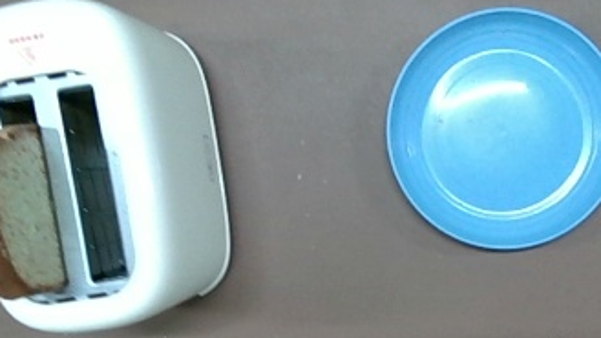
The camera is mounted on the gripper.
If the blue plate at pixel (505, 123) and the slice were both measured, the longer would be the blue plate.
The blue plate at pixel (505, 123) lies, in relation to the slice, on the right side of it in the image.
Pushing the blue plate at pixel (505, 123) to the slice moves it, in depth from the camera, closer
